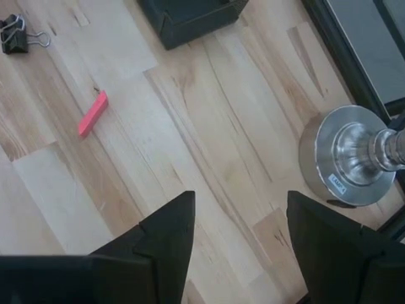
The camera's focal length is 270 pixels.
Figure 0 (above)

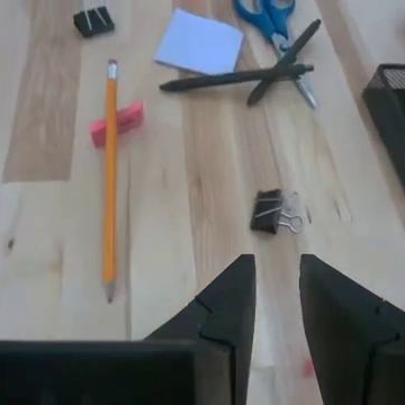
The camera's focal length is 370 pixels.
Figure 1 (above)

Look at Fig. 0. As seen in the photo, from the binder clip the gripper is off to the right.
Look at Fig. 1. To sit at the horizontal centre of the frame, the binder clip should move left.
